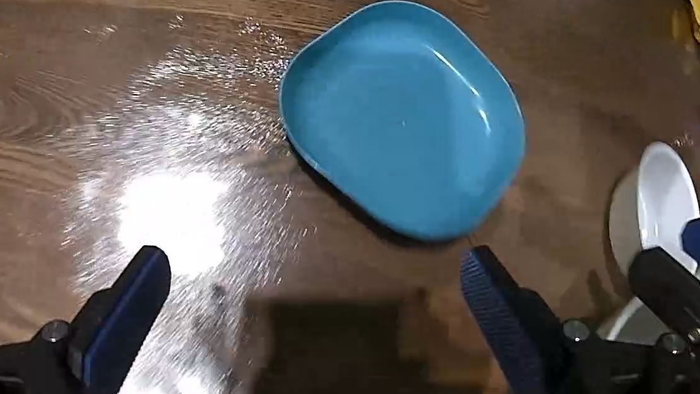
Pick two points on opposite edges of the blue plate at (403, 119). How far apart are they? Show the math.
True size ≈ 13.4 cm
Edge pixels: (317, 38), (499, 199)
Apparent size = √((499 - 317)² + (199 - 38)²) = 243 px
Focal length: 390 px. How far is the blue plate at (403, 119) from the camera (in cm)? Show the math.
Depth = focal length × true size / apparent size = 390 × 13.4 / 243 = 21.5 cm
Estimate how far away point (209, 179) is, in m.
0.193
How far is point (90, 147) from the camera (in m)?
0.185
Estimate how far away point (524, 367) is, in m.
0.069
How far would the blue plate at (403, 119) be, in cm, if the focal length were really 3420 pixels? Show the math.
Depth = focal length × true size / apparent size = 3420 × 13.4 / 243 = 188.6 cm
